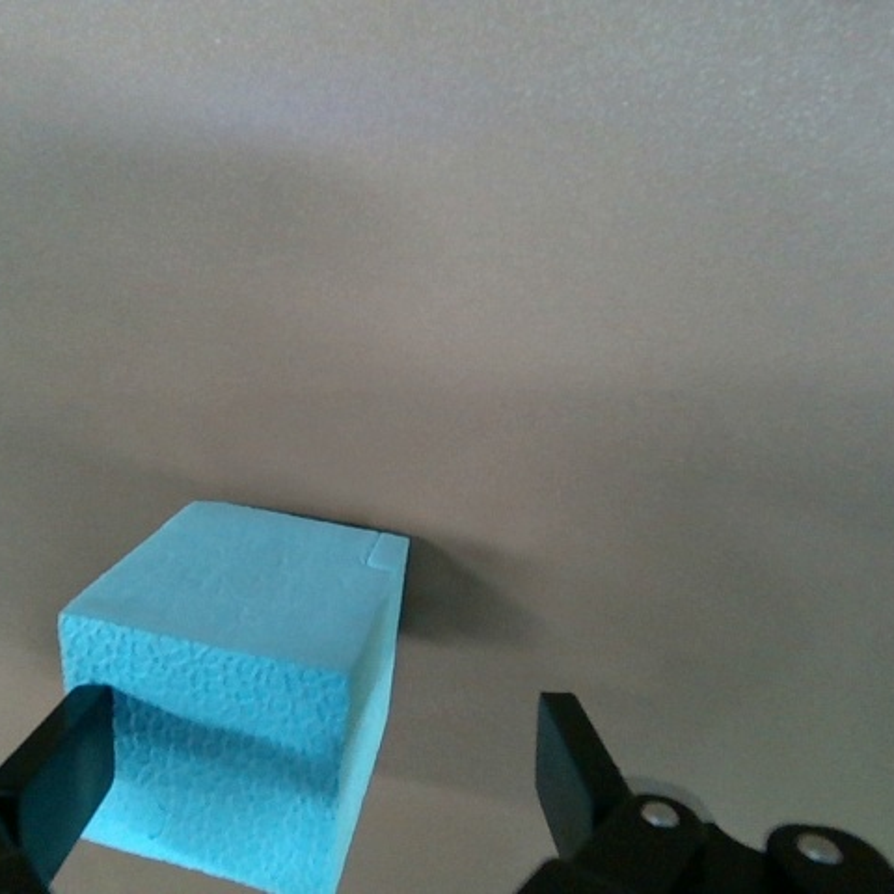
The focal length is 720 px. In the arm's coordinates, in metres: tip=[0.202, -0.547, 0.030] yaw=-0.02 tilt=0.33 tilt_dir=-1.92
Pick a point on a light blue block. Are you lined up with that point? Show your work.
Light blue block: at (241, 634)
Spot straight below the gripper: (327, 727)
Offset right in the picture ≈ -0.013 m
Offset up in the picture ≈ 0.036 m
Picture right, in the arm's axes = (cos(yaw), sin(yaw)) = (cos(-0.02), sin(-0.02)) = (1.000, -0.020)
Picture up, in the arm's axes = (-sin(yaw), cos(yaw)) = (0.020, 1.000)
Move = offset right × picture right + offset up × picture up = -0.013 × (1.000, -0.020) + 0.036 × (0.020, 1.000) = (-0.012, 0.036) m
New position = tip + move = (0.202, -0.547) + (-0.012, 0.036) = (0.190, -0.511) m
Length of the move = √((-0.012)² + 0.036²) = 0.038 m
Lined up (within 0.02 m)? 0.038 ≥ 0.02, so no
